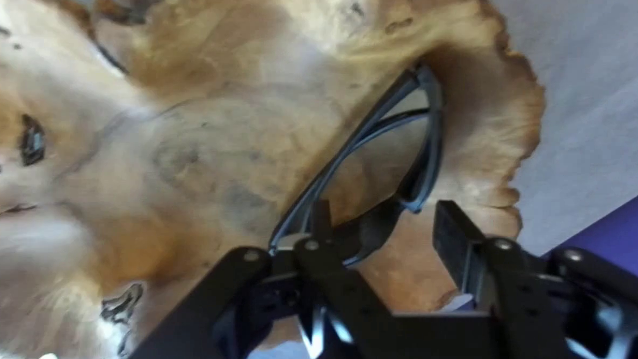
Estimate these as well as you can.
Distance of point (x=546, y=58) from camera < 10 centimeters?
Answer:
no
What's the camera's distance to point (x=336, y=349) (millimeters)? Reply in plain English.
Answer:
The estimated depth of point (x=336, y=349) from the camera is 85 millimeters.
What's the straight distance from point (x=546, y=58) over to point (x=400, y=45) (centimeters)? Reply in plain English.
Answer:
The direct distance between point (x=546, y=58) and point (x=400, y=45) works out to 10.5 centimeters.
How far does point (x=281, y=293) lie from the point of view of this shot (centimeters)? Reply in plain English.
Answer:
Looking through the camera, point (x=281, y=293) is about 11.6 centimeters away.
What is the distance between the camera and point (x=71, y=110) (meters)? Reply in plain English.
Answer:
The depth of point (x=71, y=110) is 0.178 meters.
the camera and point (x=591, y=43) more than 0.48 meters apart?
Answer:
no
